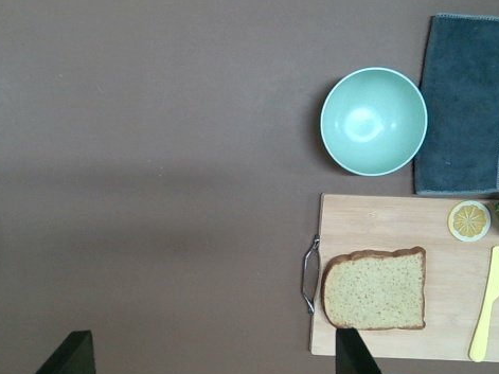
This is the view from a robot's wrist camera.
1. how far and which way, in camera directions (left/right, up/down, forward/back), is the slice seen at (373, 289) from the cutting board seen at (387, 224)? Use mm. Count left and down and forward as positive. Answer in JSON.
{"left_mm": 15, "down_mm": 94, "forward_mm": 12}
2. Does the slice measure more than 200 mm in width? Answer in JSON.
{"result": false}
